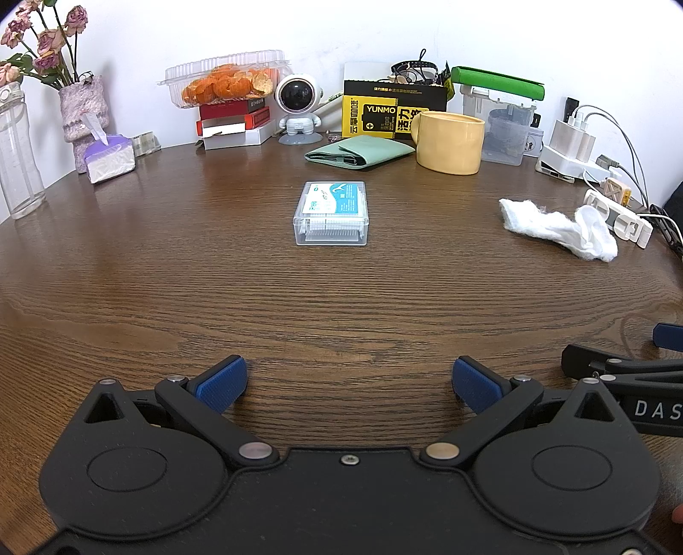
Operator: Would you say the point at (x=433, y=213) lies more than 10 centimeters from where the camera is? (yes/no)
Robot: Yes.
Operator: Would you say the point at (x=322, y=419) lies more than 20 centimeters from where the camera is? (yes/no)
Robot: No.
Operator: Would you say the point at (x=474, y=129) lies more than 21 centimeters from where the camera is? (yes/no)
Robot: Yes.
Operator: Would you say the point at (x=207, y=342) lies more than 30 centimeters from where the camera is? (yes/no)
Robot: No.
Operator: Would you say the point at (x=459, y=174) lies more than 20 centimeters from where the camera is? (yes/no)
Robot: Yes.
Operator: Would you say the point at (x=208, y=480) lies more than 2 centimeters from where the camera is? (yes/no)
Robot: Yes.
